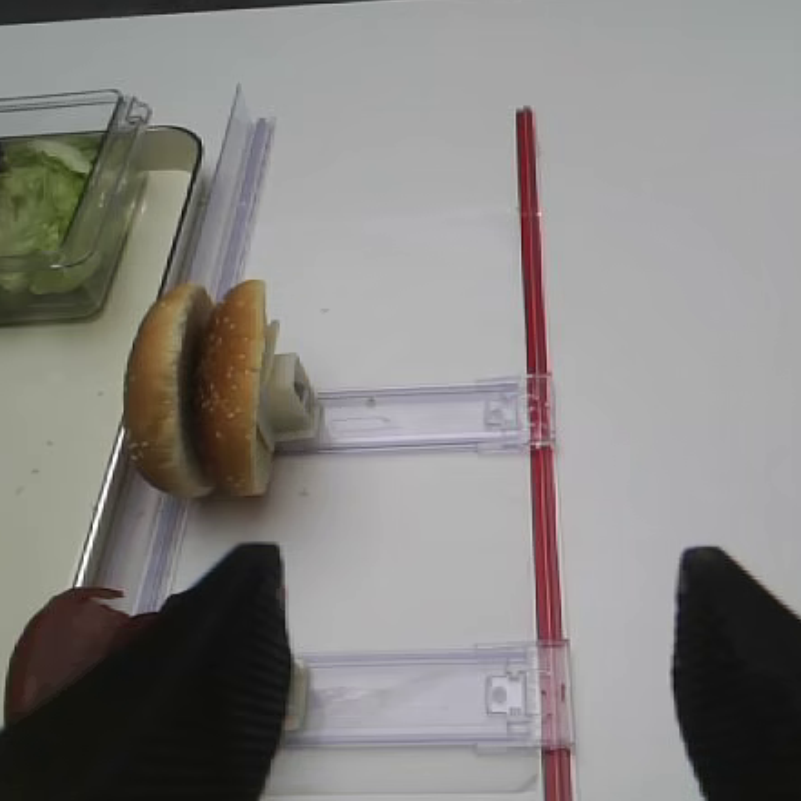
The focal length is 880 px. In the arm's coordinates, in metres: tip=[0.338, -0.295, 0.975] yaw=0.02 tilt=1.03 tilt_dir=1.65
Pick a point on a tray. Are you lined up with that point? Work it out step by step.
Tray: at (8, 415)
Going straight down, the gripper lands: below the image
Offset right in the image ≈ -0.251 m
Offset up in the image ≈ 0.199 m
Image right, in the arm's axes = (cos(yaw), sin(yaw)) = (cos(0.02), sin(0.02)) = (1.000, 0.020)
Image up, in the arm's axes = (-sin(yaw), cos(yaw)) = (-0.020, 1.000)
Move = offset right × image right + offset up × image up = -0.251 × (1.000, 0.020) + 0.199 × (-0.020, 1.000) = (-0.255, 0.194) m
Goal = tip + move = (0.338, -0.295) + (-0.255, 0.194) = (0.083, -0.101) m
Length of the move = √((-0.255)² + 0.194²) = 0.320 m
Lined up (within 0.02 m)? 0.320 ≥ 0.02, so no
